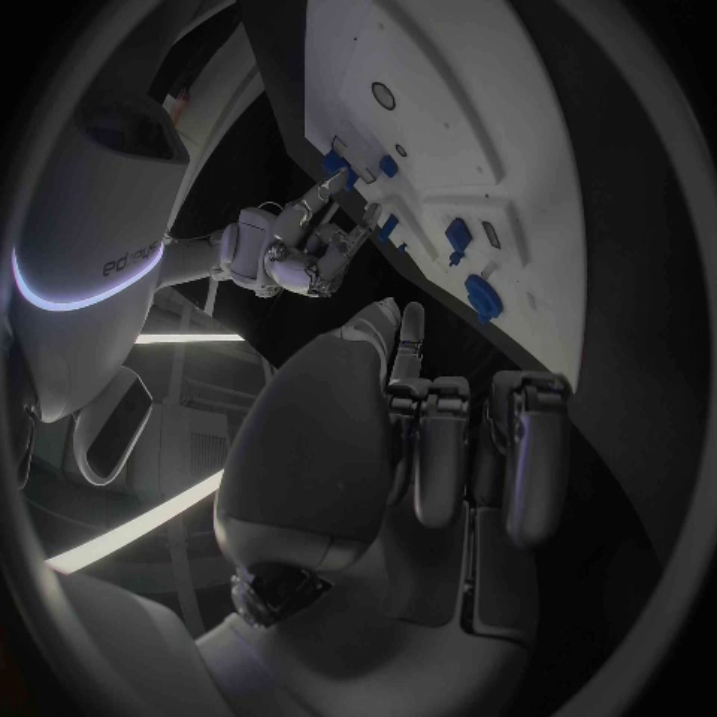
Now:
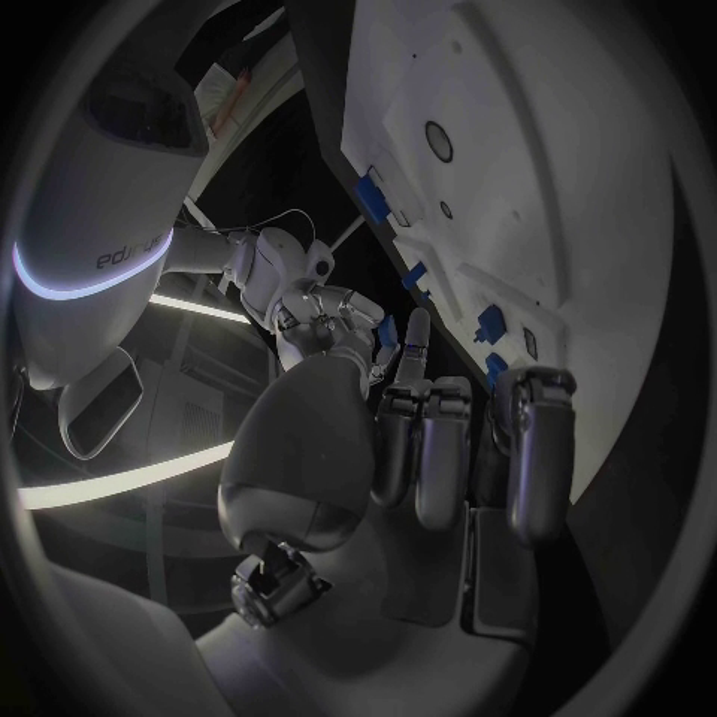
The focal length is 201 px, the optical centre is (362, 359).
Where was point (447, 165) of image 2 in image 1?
[393, 111]
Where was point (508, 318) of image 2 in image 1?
[469, 223]
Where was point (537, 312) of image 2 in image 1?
[487, 202]
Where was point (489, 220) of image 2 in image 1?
[431, 141]
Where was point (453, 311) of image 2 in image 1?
[429, 252]
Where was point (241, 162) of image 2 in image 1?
[206, 182]
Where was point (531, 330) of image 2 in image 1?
[487, 221]
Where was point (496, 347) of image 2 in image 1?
[471, 266]
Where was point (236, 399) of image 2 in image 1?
[240, 417]
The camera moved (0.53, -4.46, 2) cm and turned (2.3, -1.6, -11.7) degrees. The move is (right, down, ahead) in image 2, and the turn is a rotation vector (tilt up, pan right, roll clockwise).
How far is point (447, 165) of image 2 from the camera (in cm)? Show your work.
Same point in image 1: (393, 111)
Lens distortion: too large to triangulate
Estimated depth ~ 8.8 cm
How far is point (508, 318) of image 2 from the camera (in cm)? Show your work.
Same point in image 1: (469, 223)
Lens distortion: too large to triangulate
Estimated depth ~ 12.8 cm
